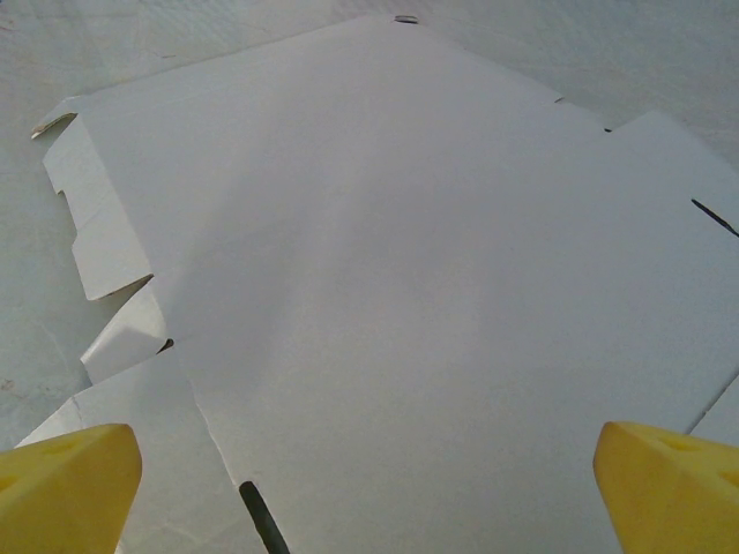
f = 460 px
### Looking at this photo, what's the depth of the point at (431,50)?
[1] 0.148 m [2] 0.260 m
[2] 0.260 m

### Out of the point at (42,521) and the point at (412,144), which one is the farther away?
[1] the point at (412,144) [2] the point at (42,521)
[1] the point at (412,144)

### Relative to the camera, is the point at (724,270) farther off than the point at (305,352)?
[1] No [2] Yes
[2] Yes

### how about the point at (218,352), is it farther than 0.09 m from the camera
[1] Yes [2] No
[1] Yes

### At what distance from the camera does the point at (415,67) appear?
[1] 0.353 m [2] 0.248 m
[2] 0.248 m

### Can you estimate how far the point at (305,352) is from the point at (42,521)?
[1] 0.073 m [2] 0.015 m [3] 0.025 m [4] 0.043 m
[1] 0.073 m

### Roughly how far is the point at (415,67) from the point at (218,352) in the actual scene?
[1] 0.193 m [2] 0.048 m [3] 0.096 m [4] 0.024 m
[1] 0.193 m

